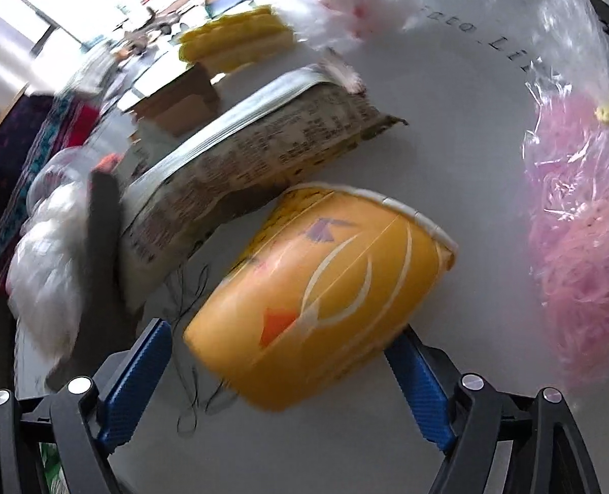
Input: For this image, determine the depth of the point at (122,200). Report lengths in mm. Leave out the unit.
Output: 145
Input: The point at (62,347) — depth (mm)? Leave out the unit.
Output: 109
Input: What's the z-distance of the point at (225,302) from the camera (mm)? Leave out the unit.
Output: 111
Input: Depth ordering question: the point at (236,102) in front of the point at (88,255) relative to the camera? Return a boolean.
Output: false
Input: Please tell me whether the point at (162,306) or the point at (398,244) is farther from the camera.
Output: point at (162,306)
